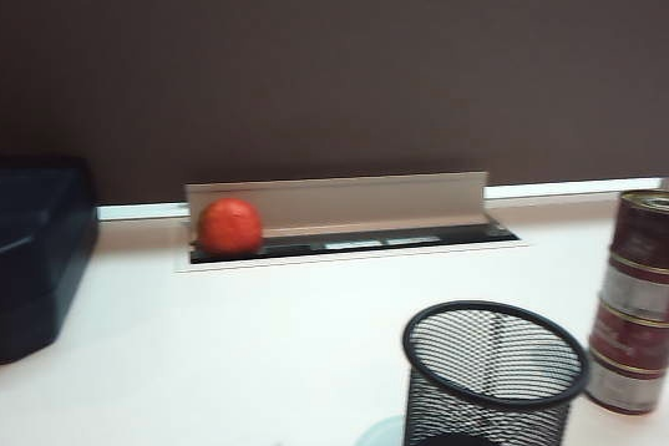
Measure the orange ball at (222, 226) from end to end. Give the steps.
Actual size ~ 6.8 cm
Endpoints: (197, 226), (262, 226)
Apparent size = 262 - 197 = 65 px
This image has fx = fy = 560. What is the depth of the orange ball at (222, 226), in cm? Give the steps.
Depth = focal length * actual size / apparent size = 560 * 6.8 / 65 = 58.6 cm
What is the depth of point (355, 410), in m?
0.380
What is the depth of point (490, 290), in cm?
54.1
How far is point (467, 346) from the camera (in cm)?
32.1
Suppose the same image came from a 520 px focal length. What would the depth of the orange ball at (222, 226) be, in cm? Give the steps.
Depth = focal length * actual size / apparent size = 520 * 6.8 / 65 = 54.4 cm
